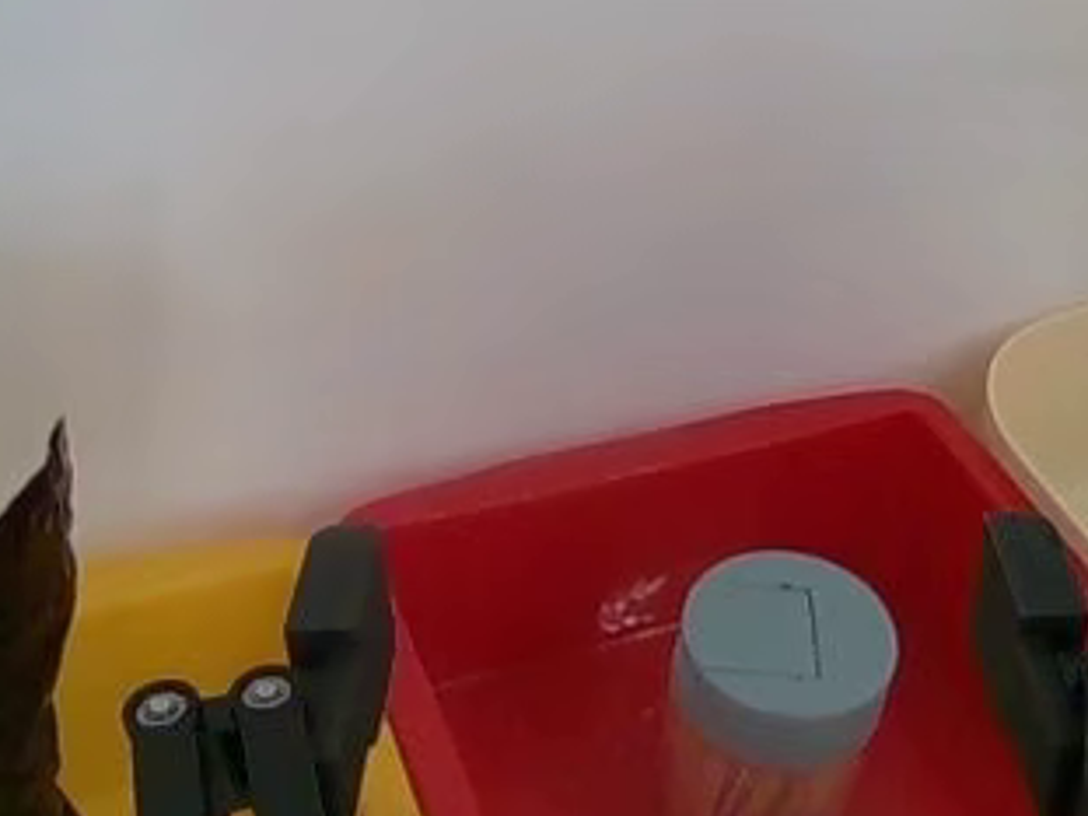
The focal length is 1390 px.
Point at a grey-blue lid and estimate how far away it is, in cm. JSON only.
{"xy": [781, 663], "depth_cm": 31.0}
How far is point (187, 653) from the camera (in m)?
0.343
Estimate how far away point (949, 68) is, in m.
0.359
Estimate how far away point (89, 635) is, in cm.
32.9
